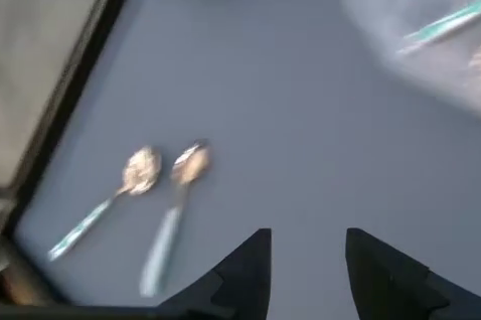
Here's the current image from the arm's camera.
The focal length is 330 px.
Question: if the hand moves 9 centimetres straight ahead, does it still fall short of the pale-handled spoon at (x=190, y=164)
Reply YES or NO.
Answer: YES

Question: How far to the side of the end effector does the pale green handle at (x=60, y=248) lie? (Unit: cm) Tell me briefly.
Answer: 24.3 centimetres to the left to line up with the pale green handle at (x=60, y=248).

Question: How far away does the pale green handle at (x=60, y=248) sit from the point where this was shot? (Unit: cm) Tell me briefly.
Answer: Roughly 34.6 centimetres.

Question: Is the pointing axis of your fingers within 4.3 centimetres of the pale-handled spoon at (x=190, y=164)? Reply YES or NO.
Answer: NO

